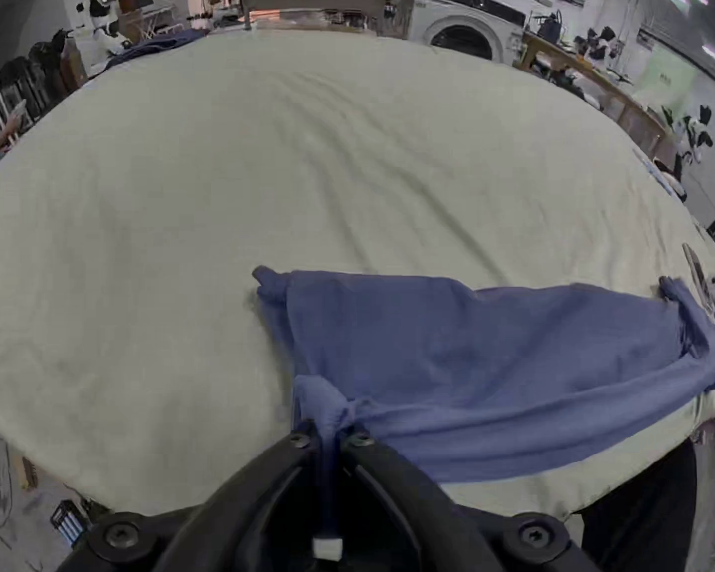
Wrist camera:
**Question:** How far away from the viewer does pixel (514, 113) sit? Reply in plain English.
**Answer:** The depth is 0.429m.

**Question:** How far into the scene is pixel (445, 63), counting from the camera? Reply in plain English.
**Answer:** About 0.561m from the camera.

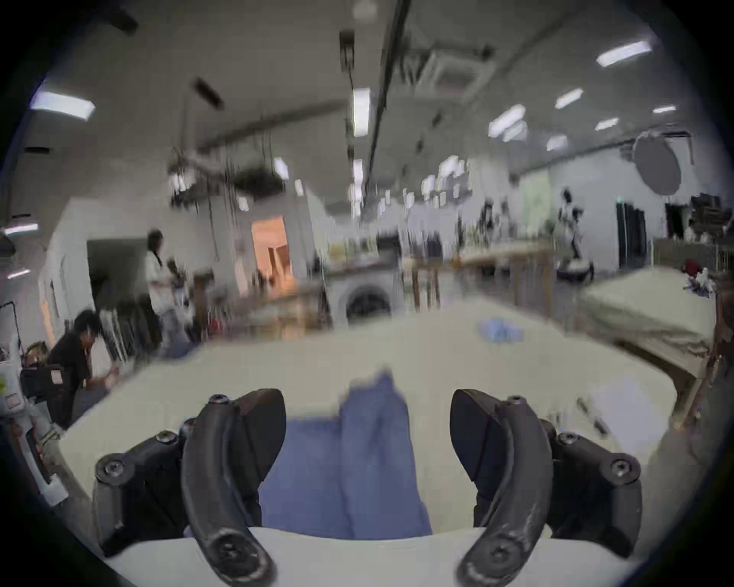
**Question:** How far away from the viewer does pixel (255, 225) sit? Reply in plain English.
**Answer:** The depth is 6.077m.

**Question:** How far into the scene is pixel (372, 475), counting from the camera? Reply in plain English.
**Answer:** About 0.311m from the camera.

